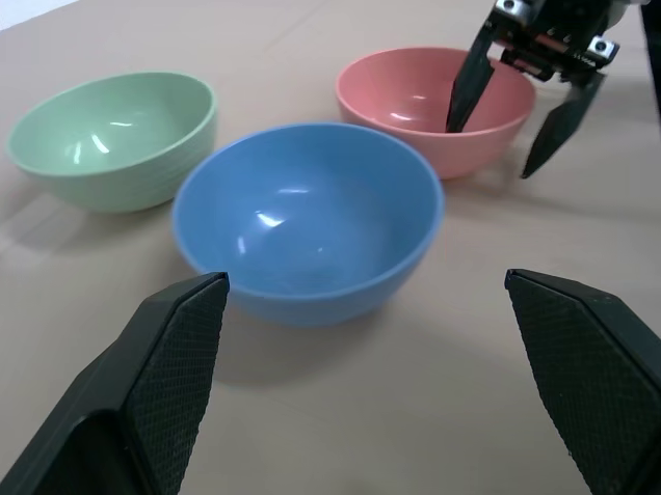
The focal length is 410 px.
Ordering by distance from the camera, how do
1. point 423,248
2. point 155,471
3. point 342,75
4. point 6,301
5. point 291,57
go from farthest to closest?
point 291,57, point 342,75, point 6,301, point 423,248, point 155,471

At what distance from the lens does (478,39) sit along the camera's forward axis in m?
0.263

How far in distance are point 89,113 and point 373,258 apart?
0.811 feet

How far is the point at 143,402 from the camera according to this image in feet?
0.197

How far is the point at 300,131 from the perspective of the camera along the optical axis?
25.5cm

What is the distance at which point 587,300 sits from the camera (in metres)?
0.075

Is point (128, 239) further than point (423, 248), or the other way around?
point (128, 239)

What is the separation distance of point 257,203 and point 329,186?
49 mm

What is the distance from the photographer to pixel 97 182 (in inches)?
9.43

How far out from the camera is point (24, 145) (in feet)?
0.861

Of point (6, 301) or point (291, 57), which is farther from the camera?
point (291, 57)

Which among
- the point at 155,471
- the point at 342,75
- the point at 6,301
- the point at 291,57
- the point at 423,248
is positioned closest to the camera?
the point at 155,471

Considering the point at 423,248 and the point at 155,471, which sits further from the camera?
the point at 423,248

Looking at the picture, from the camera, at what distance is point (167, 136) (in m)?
0.330

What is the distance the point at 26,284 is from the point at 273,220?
15.4cm

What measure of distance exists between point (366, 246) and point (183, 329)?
7.02 inches

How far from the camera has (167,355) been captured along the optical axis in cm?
6.8

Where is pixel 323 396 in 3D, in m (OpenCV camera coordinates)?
(-0.003, 0.069, 0.187)

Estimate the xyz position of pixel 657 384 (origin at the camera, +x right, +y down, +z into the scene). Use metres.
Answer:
(0.047, 0.020, 0.058)

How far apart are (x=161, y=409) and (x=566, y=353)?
0.241 ft

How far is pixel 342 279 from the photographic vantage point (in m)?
0.229

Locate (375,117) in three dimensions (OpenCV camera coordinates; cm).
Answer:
(3.6, -10.2, 32.2)

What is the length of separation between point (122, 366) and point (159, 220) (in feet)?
0.764
